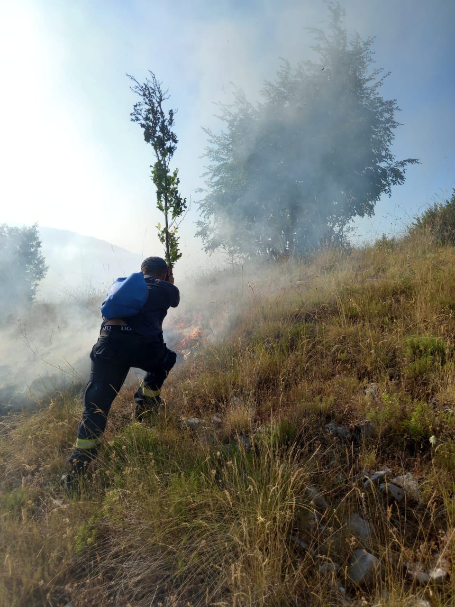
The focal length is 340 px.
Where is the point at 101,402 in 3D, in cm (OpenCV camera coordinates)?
(-107, 84, 288)

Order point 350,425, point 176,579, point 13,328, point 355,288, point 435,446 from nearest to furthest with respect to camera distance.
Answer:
point 176,579
point 435,446
point 350,425
point 355,288
point 13,328

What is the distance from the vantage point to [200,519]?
2008 millimetres

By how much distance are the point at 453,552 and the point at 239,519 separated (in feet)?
3.48

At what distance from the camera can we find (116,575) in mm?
1896

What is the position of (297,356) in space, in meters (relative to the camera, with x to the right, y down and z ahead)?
(0.76, 0.57, 3.67)

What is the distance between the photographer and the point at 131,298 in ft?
9.83

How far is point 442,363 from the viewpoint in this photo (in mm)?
2994

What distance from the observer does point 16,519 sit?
7.41 feet

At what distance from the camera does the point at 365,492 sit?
2.05m

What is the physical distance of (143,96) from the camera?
12.8 ft

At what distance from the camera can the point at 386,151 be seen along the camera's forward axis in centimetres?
1081

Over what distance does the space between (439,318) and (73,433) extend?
3910 mm

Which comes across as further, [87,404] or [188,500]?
[87,404]

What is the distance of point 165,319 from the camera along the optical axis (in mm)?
7707

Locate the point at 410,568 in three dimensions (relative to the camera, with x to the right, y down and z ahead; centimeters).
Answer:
(91, 132, 168)

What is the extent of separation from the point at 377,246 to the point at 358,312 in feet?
11.1

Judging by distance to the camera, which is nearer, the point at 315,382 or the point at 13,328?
the point at 315,382

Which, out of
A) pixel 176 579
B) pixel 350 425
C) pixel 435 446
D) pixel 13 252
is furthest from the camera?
pixel 13 252

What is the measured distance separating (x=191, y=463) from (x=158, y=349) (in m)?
1.09

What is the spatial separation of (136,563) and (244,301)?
4.42 metres

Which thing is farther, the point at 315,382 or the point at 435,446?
the point at 315,382

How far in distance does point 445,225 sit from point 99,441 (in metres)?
7.18
